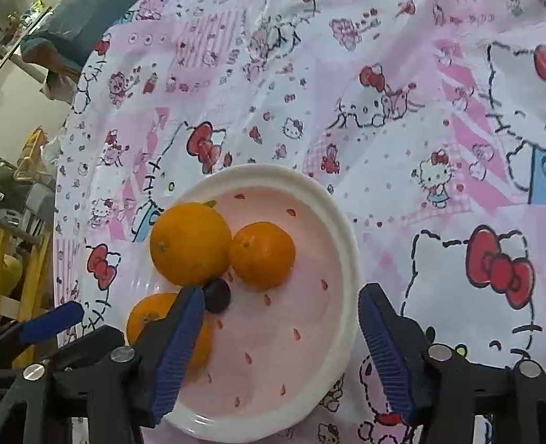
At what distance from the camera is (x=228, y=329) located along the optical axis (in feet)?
0.743

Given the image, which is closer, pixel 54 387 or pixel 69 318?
pixel 54 387

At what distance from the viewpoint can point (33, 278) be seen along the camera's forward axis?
1162 mm

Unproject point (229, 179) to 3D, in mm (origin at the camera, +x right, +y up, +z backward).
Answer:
(-34, 33, -251)

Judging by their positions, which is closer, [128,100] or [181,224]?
[181,224]

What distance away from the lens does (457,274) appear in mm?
150

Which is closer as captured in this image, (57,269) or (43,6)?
(57,269)

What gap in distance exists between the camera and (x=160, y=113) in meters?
0.355

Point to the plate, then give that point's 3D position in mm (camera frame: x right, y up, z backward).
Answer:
[294, 367], at (13, -90, -188)

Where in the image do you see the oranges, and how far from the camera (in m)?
(190, 243), 0.215 m

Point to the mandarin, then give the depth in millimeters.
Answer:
(263, 256), 199 millimeters

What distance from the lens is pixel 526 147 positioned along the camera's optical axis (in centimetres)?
15.1

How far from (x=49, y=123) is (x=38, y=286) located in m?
1.519

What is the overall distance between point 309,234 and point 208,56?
0.276 metres

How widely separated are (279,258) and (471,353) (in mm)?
126

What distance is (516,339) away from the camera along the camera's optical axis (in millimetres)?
121

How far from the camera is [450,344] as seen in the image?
141mm

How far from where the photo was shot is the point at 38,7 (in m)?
1.744

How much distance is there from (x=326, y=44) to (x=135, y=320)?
0.281 m

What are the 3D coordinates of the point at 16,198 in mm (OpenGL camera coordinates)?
(-1743, 141, -1692)
